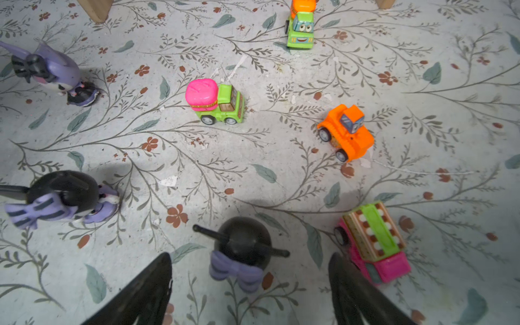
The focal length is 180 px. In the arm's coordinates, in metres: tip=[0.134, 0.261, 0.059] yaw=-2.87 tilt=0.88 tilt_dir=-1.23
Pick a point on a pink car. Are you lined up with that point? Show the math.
Pink car: at (376, 241)
Spot straight below the gripper: (249, 260)
Error right in the image ≈ 0.077 m
Error up in the image ≈ 0.010 m
Image right, in the arm's axes = (cos(yaw), sin(yaw)) = (cos(-2.87), sin(-2.87)) = (-0.963, -0.268)
Image up, in the arm's axes = (-sin(yaw), cos(yaw)) = (0.268, -0.963)
Move = error right · image right + error up · image up = 0.077 · (-0.963, -0.268) + 0.010 · (0.268, -0.963) = (-0.071, -0.030) m
New position = tip + move = (0.134, 0.261) + (-0.071, -0.030) = (0.063, 0.231) m
Distance to move = √((-0.071)² + (-0.030)²) = 0.077 m
Lined up (within 0.02 m)? 0.077 ≥ 0.02, so no
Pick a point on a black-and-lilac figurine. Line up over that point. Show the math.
Black-and-lilac figurine: at (51, 68)
Spot straight below the gripper: (249, 260)
Error right in the image ≈ -0.174 m
Error up in the image ≈ 0.141 m
Image right, in the arm's axes = (cos(yaw), sin(yaw)) = (cos(-2.87), sin(-2.87)) = (-0.963, -0.268)
Image up, in the arm's axes = (-sin(yaw), cos(yaw)) = (0.268, -0.963)
Move = error right · image right + error up · image up = -0.174 · (-0.963, -0.268) + 0.141 · (0.268, -0.963) = (0.205, -0.089) m
New position = tip + move = (0.134, 0.261) + (0.205, -0.089) = (0.339, 0.172) m
Distance to move = √(0.205² + (-0.089)²) = 0.223 m
Already lined up (within 0.02 m)? 0.223 ≥ 0.02, so no
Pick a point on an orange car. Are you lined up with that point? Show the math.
Orange car: at (342, 129)
Spot straight below the gripper: (249, 260)
Error right in the image ≈ 0.076 m
Error up in the image ≈ 0.091 m
Image right, in the arm's axes = (cos(yaw), sin(yaw)) = (cos(-2.87), sin(-2.87)) = (-0.963, -0.268)
Image up, in the arm's axes = (-sin(yaw), cos(yaw)) = (0.268, -0.963)
Move = error right · image right + error up · image up = 0.076 · (-0.963, -0.268) + 0.091 · (0.268, -0.963) = (-0.049, -0.108) m
New position = tip + move = (0.134, 0.261) + (-0.049, -0.108) = (0.085, 0.153) m
Distance to move = √((-0.049)² + (-0.108)²) = 0.119 m
Lined up (within 0.02 m)? 0.119 ≥ 0.02, so no
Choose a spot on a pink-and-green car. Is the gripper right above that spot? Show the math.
Pink-and-green car: at (217, 103)
Spot straight below the gripper: (249, 260)
Error right in the image ≈ -0.030 m
Error up in the image ≈ 0.116 m
Image right, in the arm's axes = (cos(yaw), sin(yaw)) = (cos(-2.87), sin(-2.87)) = (-0.963, -0.268)
Image up, in the arm's axes = (-sin(yaw), cos(yaw)) = (0.268, -0.963)
Move = error right · image right + error up · image up = -0.030 · (-0.963, -0.268) + 0.116 · (0.268, -0.963) = (0.060, -0.104) m
New position = tip + move = (0.134, 0.261) + (0.060, -0.104) = (0.194, 0.157) m
Distance to move = √(0.060² + (-0.104)²) = 0.120 m
Lined up (within 0.02 m)? 0.120 ≥ 0.02, so no
